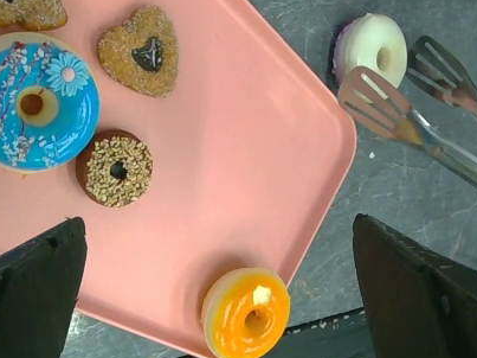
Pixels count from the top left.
<question>Answer false or true: the heart cookie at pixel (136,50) is to the left of the blue-glazed toy donut.</question>
<answer>False.</answer>
<question>If the heart cookie is dragged toward the blue-glazed toy donut, which side of the heart cookie leads, left or right?</question>
<answer>Left.</answer>
